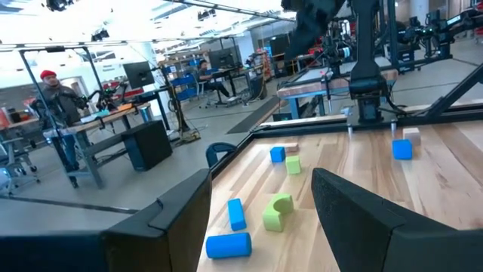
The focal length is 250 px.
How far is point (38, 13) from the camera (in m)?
4.134
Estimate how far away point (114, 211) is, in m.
2.580
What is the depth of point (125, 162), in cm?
416.4
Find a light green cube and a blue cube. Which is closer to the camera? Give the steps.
Light green cube: pixel (279, 208), depth ≈ 41.2 cm
Blue cube: pixel (401, 144), depth ≈ 49.6 cm
Compare the depths: 41.2 < 49.6
Closer to the camera: light green cube
